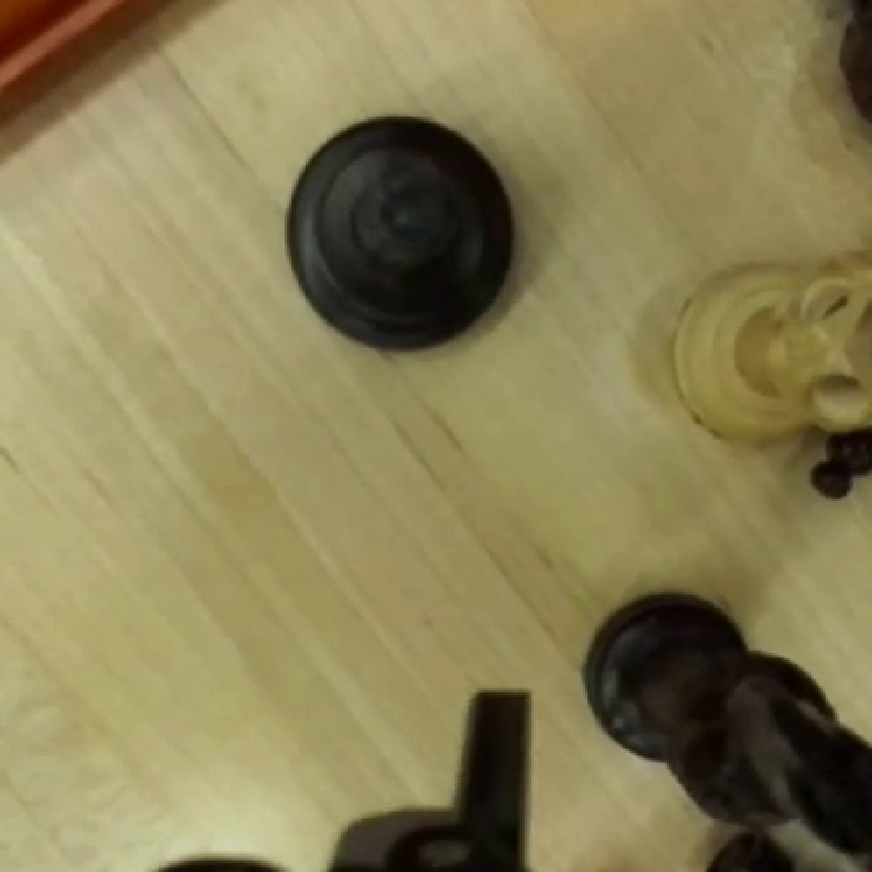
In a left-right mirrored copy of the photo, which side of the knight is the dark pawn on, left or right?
right
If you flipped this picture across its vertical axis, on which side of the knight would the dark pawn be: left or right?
right
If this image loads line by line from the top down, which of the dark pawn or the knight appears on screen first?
the dark pawn
